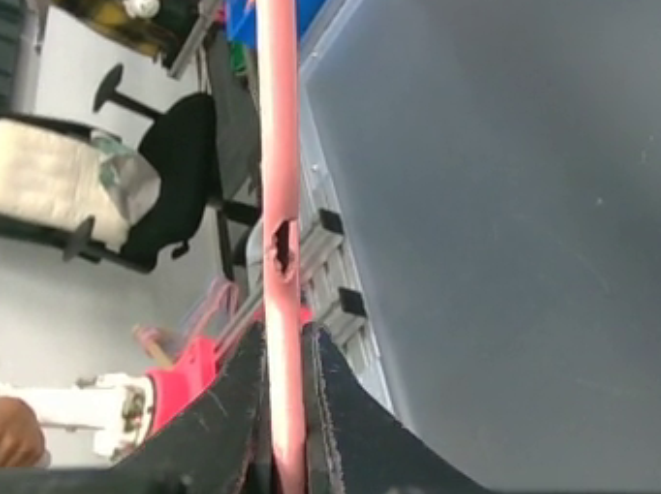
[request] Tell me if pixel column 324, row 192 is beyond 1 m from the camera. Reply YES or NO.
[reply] NO
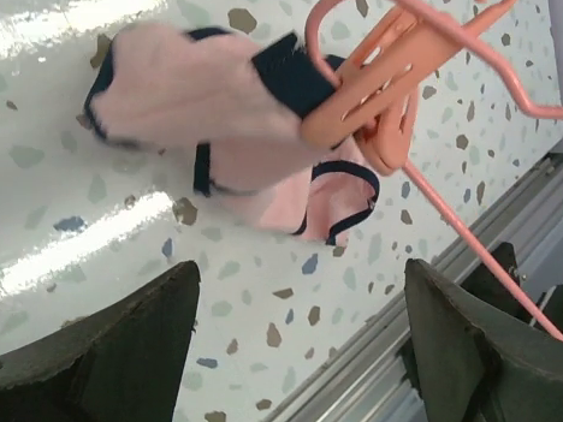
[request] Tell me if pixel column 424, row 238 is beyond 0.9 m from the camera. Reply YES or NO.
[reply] NO
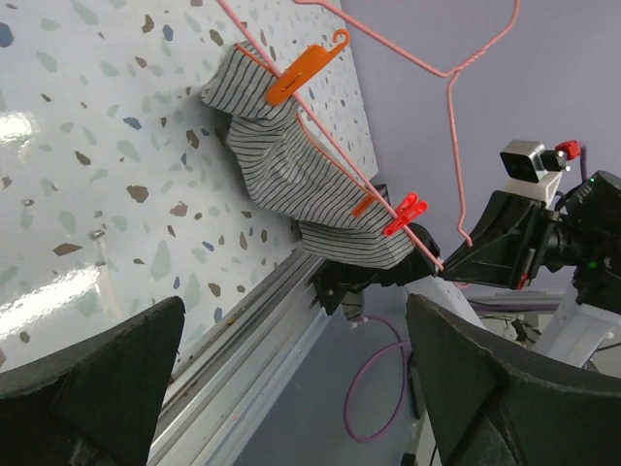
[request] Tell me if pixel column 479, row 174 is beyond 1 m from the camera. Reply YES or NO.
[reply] NO
